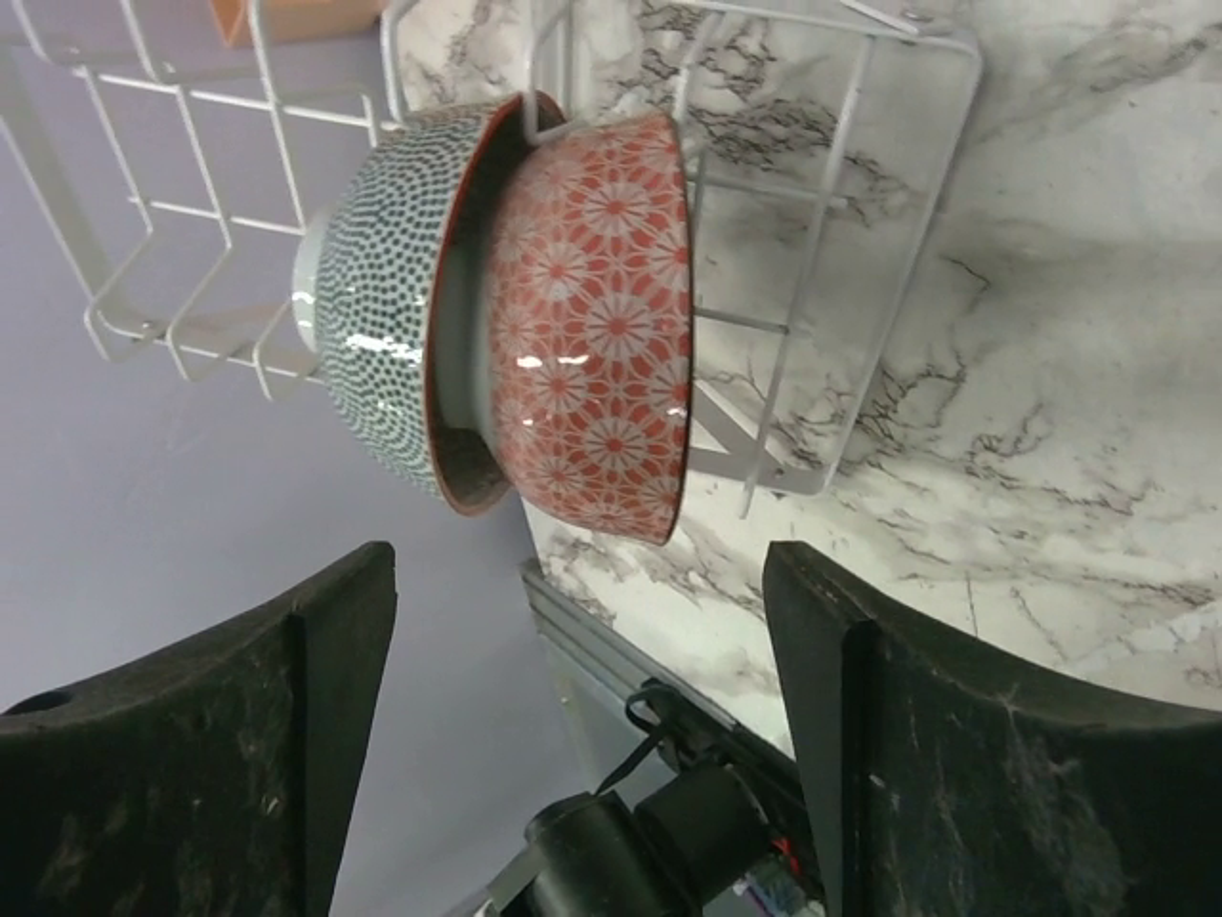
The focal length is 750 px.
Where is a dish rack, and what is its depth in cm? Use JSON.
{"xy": [125, 329], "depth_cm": 31.9}
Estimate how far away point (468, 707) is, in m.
0.663
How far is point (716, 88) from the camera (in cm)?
25.6
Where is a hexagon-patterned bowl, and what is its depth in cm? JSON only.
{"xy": [417, 205], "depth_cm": 16.2}
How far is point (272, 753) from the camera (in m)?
0.093
